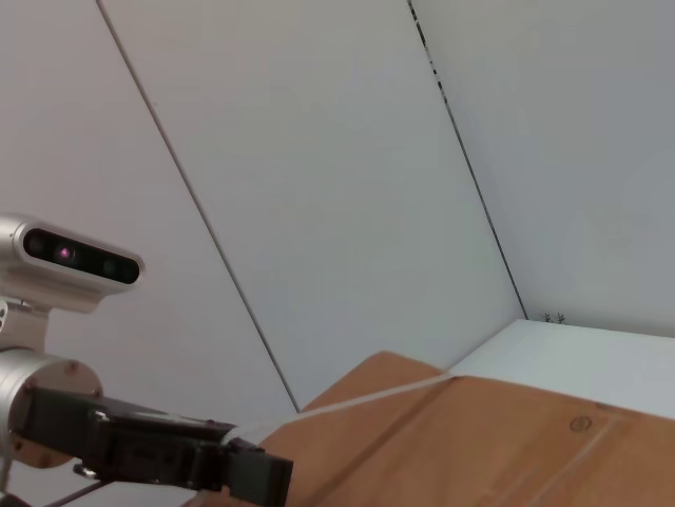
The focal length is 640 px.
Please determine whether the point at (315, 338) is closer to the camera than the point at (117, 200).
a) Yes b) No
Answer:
b)
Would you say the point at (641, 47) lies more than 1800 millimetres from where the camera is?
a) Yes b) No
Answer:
b)
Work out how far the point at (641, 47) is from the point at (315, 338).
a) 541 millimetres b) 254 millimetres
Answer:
a)
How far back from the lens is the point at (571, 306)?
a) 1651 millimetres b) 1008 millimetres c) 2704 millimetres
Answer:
b)
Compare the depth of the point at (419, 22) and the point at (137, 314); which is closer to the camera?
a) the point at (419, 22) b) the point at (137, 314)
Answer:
b)
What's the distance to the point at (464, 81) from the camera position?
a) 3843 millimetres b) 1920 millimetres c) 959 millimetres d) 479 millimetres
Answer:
c)
